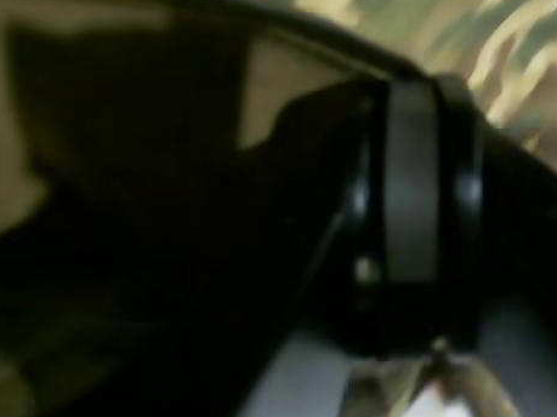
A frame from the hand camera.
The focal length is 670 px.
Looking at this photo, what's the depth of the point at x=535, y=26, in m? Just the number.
0.224
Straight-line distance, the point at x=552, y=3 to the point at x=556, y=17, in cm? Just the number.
0.6
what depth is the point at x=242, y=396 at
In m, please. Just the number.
0.062
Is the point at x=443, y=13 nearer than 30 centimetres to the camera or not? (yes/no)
yes
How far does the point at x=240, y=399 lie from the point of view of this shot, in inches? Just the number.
2.4
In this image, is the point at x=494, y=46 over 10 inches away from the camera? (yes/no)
no
